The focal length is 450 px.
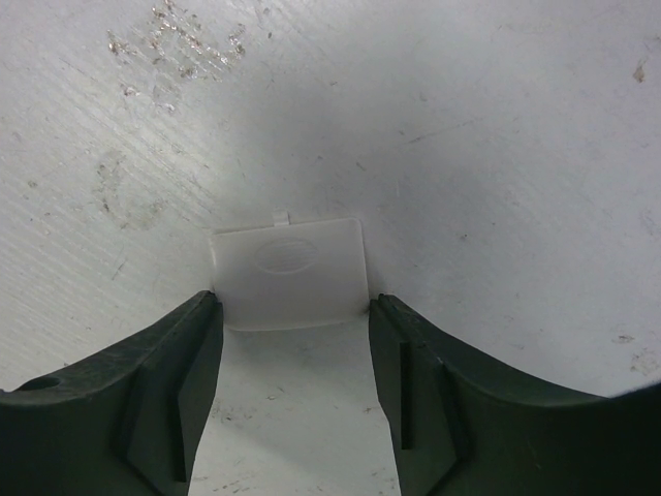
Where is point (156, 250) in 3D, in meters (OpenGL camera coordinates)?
(-0.057, -0.001, -0.143)

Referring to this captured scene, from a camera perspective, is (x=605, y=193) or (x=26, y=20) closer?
(x=26, y=20)

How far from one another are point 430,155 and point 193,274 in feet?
0.275

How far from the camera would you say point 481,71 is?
0.410 ft

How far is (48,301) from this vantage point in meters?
0.150

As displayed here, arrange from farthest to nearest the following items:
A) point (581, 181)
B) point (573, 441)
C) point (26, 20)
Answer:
point (581, 181), point (26, 20), point (573, 441)

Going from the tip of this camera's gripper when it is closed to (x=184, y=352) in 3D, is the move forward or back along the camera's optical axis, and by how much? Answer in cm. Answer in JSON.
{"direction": "back", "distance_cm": 4.3}

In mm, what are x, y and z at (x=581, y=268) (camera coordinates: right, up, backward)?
(80, -6, -148)

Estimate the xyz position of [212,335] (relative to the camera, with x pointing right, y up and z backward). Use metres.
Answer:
(-0.037, -0.027, -0.137)

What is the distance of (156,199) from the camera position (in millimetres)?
137

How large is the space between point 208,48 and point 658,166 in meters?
0.134

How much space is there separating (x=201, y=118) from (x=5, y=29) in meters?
0.058

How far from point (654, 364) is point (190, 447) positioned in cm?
15.7

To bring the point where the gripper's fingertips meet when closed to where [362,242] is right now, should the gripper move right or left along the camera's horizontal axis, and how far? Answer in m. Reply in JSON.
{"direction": "right", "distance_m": 0.022}

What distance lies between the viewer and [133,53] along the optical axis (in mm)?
121

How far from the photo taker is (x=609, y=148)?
0.438ft

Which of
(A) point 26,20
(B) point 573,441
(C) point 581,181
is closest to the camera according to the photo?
(B) point 573,441

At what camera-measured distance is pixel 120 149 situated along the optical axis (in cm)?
13.1

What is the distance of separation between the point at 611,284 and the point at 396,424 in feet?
0.290

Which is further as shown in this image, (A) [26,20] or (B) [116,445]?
(A) [26,20]

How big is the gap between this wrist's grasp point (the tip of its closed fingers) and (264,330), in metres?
0.015

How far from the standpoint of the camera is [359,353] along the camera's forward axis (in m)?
0.159

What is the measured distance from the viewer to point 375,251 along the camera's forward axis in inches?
5.67

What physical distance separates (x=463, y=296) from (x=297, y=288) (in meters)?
0.055

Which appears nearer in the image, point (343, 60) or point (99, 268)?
point (343, 60)

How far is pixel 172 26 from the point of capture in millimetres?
119

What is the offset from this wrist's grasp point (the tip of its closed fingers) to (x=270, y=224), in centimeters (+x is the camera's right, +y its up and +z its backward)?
(-0.7, 2.5, 0.8)
